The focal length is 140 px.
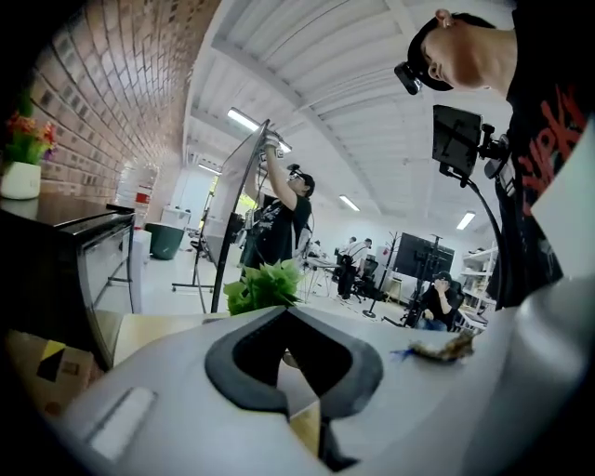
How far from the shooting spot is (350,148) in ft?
7.517

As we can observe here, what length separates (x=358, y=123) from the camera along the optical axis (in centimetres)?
165.2

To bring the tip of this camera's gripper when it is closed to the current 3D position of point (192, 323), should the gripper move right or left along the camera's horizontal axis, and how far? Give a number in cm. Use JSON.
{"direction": "left", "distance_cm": 39.2}

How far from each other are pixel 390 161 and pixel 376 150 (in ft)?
1.213

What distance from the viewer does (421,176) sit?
212.7 centimetres

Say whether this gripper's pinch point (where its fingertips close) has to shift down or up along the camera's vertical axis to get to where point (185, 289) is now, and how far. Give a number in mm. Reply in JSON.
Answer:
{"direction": "down", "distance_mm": 694}

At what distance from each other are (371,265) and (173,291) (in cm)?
393.8

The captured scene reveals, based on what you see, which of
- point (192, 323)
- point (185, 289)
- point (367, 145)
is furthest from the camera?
point (367, 145)

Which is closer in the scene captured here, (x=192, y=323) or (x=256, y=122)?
(x=192, y=323)

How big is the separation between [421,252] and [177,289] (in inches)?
150.83

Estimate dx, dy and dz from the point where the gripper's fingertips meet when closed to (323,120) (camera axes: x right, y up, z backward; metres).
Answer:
(0.360, 1.886, -1.722)

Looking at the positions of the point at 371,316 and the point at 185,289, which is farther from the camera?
the point at 371,316

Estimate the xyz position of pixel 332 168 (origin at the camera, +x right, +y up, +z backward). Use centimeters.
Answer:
(79.8, 165.2, -319.4)

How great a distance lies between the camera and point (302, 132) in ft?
7.292

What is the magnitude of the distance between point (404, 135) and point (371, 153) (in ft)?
2.522

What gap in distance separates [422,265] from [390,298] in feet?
6.640

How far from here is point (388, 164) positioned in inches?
90.34

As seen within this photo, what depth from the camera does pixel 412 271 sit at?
1993 mm

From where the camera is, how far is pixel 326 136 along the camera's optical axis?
2.004 metres

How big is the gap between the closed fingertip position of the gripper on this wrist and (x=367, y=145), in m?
2.790

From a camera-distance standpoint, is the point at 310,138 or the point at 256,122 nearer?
the point at 256,122

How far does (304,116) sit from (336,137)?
2.430ft

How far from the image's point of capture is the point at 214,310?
2.245 feet

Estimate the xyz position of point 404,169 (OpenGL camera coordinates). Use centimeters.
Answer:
(204.3, 129.5, -220.4)

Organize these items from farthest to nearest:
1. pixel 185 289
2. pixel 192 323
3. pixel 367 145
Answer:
pixel 367 145 → pixel 185 289 → pixel 192 323

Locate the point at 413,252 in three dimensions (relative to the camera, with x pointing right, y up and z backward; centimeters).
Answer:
(195.7, -28.3, -202.8)

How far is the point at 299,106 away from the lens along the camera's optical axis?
149.5 cm
